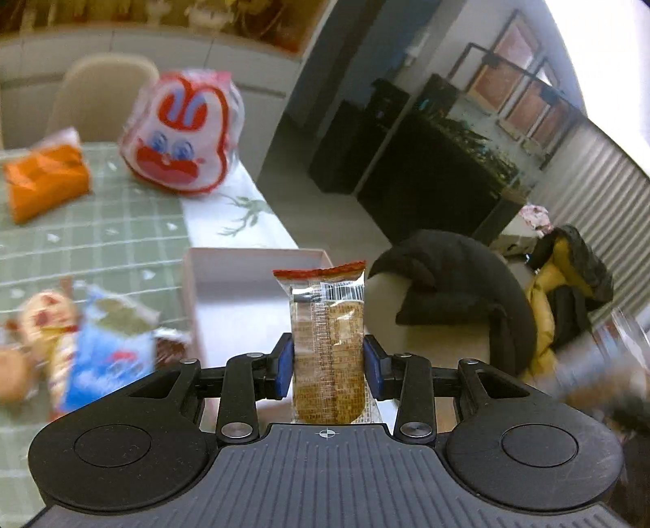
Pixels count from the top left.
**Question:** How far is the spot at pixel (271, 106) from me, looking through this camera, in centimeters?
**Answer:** 125 centimeters

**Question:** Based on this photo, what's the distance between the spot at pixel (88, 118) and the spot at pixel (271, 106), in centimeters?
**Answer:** 82 centimeters

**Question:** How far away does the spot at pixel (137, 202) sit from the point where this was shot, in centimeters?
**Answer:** 42 centimeters

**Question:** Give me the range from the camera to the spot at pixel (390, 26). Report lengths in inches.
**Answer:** 79 inches

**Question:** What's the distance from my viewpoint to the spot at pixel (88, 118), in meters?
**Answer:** 0.65 meters

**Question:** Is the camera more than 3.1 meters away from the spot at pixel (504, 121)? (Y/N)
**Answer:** N

